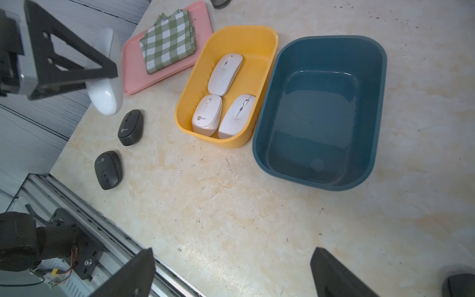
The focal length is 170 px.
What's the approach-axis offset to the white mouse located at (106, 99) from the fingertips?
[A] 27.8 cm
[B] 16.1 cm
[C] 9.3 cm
[B] 16.1 cm
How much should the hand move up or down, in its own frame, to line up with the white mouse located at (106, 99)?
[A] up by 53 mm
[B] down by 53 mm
[A] up by 53 mm
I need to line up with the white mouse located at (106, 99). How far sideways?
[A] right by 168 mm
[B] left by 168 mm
[B] left by 168 mm
